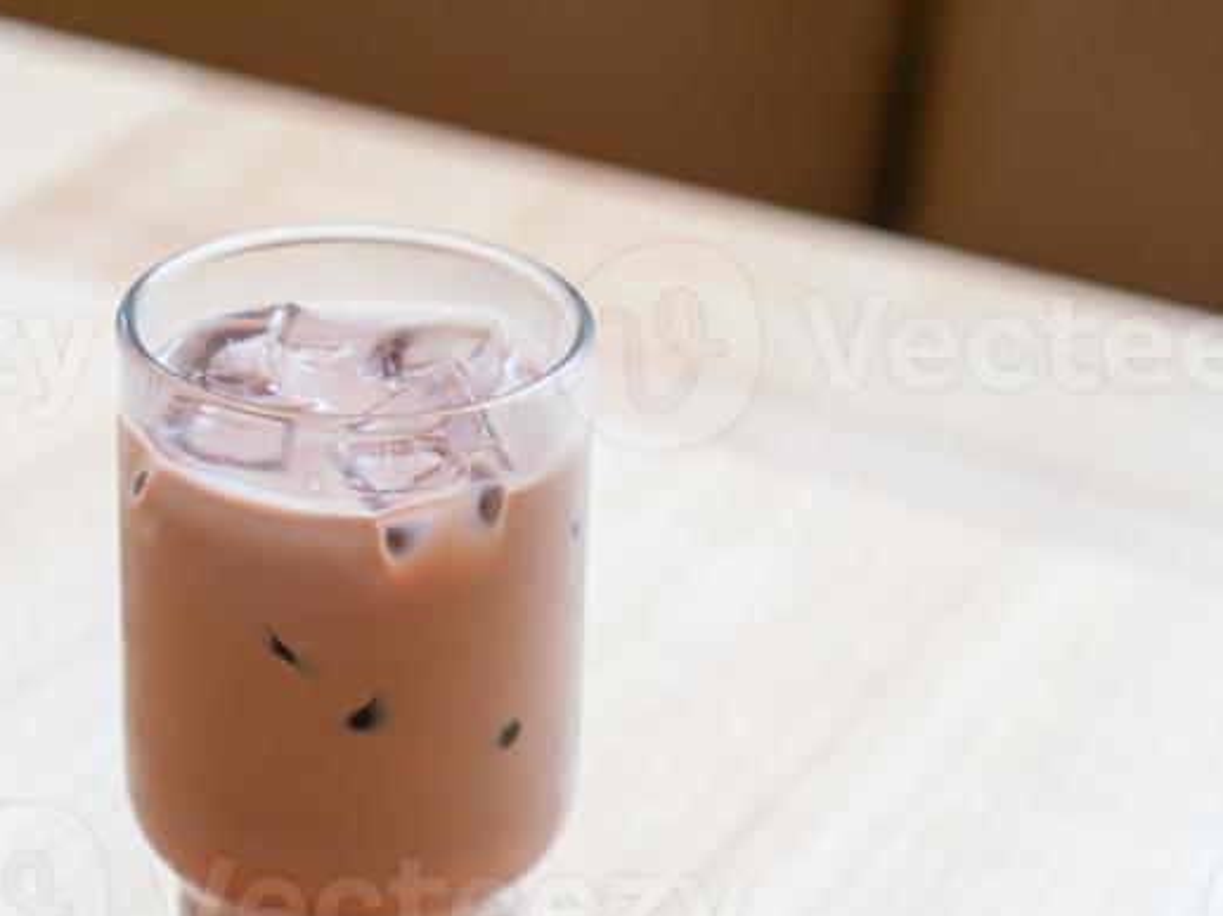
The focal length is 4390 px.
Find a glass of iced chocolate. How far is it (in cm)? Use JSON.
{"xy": [353, 689], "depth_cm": 71.8}
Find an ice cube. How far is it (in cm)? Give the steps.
Location: (445, 356)
Opposite edges: (374, 351), (507, 358)
Apparent size = √((507 − 374)² + (358 − 351)²) = 133 px
True size ≈ 2.3 cm
Depth = focal length × true size / apparent size = 4390 × 2.3 / 133 = 75.9 cm
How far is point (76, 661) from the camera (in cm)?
91.0
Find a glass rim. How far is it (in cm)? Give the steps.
Location: (358, 235)
Opposite edges: (117, 315), (590, 315)
Apparent size = 590 − 117 = 473 px
True size ≈ 8.2 cm
Depth = focal length × true size / apparent size = 4390 × 8.2 / 473 = 76.1 cm
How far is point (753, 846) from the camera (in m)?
0.86
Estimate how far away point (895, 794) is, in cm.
88.3
